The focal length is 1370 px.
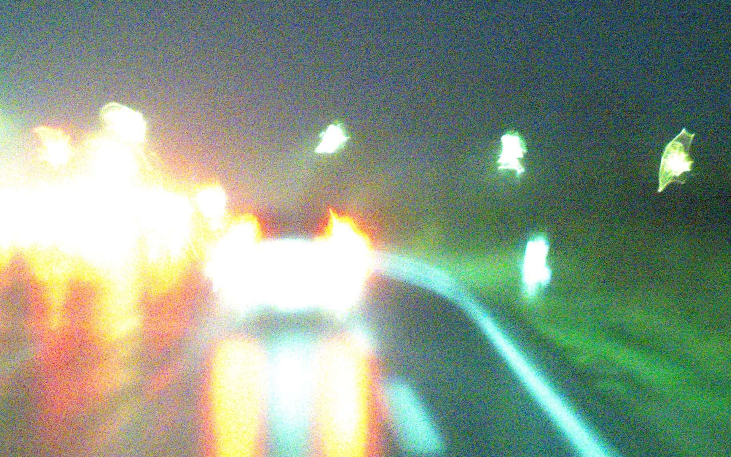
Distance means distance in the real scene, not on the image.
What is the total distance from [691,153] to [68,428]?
22628 mm

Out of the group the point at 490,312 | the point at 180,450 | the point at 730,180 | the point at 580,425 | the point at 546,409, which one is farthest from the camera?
the point at 730,180

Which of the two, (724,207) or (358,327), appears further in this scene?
(724,207)

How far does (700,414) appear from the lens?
10.6m

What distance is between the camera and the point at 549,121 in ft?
141

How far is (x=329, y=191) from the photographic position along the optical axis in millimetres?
15795

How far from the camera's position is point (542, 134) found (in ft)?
141

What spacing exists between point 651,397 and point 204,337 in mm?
5893

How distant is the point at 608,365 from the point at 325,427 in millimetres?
3607

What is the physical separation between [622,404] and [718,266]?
1332cm

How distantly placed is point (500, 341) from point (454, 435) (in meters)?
6.37

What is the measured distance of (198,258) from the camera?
15761mm

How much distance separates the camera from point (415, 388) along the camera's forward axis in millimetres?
10995

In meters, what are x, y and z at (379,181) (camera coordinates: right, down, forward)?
(0.59, -2.00, 58.62)

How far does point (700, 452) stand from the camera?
8.88m

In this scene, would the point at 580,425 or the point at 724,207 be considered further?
the point at 724,207

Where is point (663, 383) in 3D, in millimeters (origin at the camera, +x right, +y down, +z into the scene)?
(2643, 1359, 12106)

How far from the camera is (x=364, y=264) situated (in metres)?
15.8

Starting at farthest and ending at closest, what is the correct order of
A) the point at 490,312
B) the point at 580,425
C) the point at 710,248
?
the point at 710,248 > the point at 490,312 > the point at 580,425

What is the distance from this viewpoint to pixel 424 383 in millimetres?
11150

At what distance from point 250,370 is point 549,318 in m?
4.59

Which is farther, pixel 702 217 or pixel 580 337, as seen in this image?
pixel 702 217

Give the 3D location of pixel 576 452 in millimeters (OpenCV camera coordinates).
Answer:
(1318, 1385, 8512)
